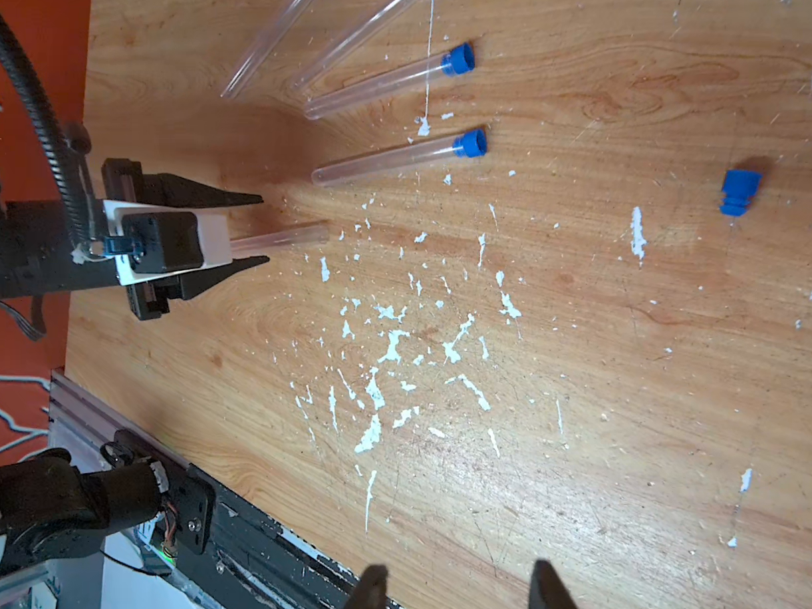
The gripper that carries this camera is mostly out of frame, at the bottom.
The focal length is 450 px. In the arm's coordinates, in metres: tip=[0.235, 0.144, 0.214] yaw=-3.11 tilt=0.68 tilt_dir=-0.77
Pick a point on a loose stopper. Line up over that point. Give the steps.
Loose stopper: at (737, 191)
Spot straight below the gripper: (625, 424)
Offset right in the image: about 0.057 m
Offset up in the image: about 0.119 m
Image right, in the arm's axes = (cos(yaw), sin(yaw)) = (cos(-3.11), sin(-3.11)) = (-1.000, -0.032)
Image up, in the arm's axes = (-sin(yaw), cos(yaw)) = (0.032, -1.000)
Move = offset right * image right + offset up * image up = 0.057 * (-1.000, -0.032) + 0.119 * (0.032, -1.000) = (-0.053, -0.121) m
Target = tip + move = (0.235, 0.144) + (-0.053, -0.121) = (0.182, 0.023) m
Length of the move = sqrt((-0.053)^2 + (-0.121)^2) = 0.132 m
Lined up before moving (within 0.02 m)? 0.132 >= 0.02, so no
